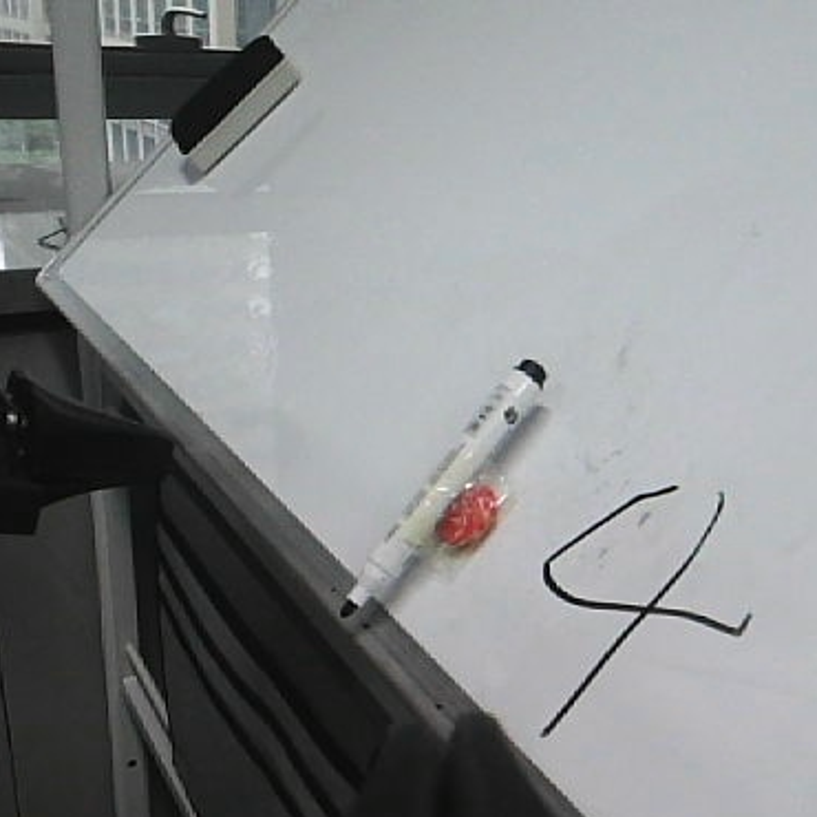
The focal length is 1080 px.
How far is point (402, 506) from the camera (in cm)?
48.0
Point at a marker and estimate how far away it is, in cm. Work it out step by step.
Pixel: (513, 398)
Endpoints: (348, 615), (540, 364)
Size in the image = sqrt((540 - 348)^2 + (615 - 364)^2) = 316 px
Actual size: about 13.2 cm
Depth = focal length * actual size / size in the image = 1080 * 13.2 / 316 = 45.1 cm
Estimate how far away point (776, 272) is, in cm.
42.0
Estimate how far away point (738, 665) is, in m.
0.338
